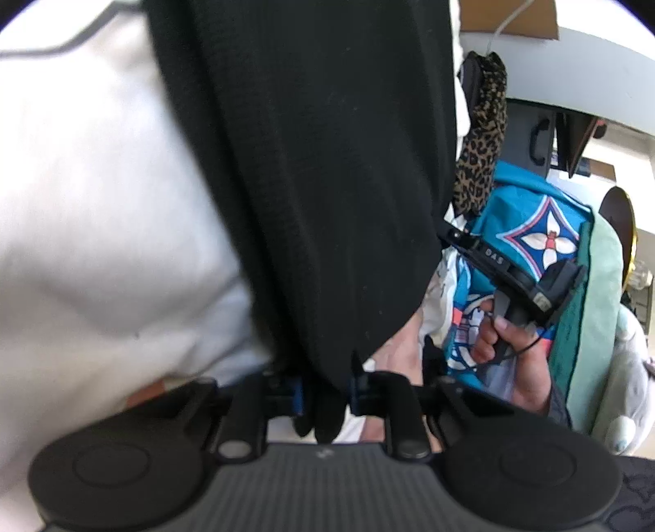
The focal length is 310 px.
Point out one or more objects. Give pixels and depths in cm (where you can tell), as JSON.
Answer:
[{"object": "white sheet", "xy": [94, 213]}, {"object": "blue patterned fabric", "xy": [528, 228], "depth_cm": 52.6}, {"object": "black garment", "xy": [310, 184]}]

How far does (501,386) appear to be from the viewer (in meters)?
0.31

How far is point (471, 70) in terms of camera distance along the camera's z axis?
15.10 inches

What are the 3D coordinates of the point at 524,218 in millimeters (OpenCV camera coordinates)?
(410, -128, 530)

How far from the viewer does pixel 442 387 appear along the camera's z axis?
0.277 ft

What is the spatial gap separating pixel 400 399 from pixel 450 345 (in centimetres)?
53.6

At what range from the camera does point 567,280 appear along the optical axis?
25.0 cm

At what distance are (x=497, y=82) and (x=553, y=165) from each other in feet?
2.15

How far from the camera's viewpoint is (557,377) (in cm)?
44.2

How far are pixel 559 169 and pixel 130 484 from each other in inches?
47.52

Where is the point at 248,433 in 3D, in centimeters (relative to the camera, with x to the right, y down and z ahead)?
(-2.0, 3.8, 6.4)

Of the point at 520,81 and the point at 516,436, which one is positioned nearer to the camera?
the point at 516,436

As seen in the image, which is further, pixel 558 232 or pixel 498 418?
pixel 558 232

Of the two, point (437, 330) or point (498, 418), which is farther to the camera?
point (437, 330)

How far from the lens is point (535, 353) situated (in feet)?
0.92

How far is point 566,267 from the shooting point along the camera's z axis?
0.842ft

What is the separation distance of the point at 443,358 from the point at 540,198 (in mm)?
412

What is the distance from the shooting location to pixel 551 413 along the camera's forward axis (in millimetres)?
274
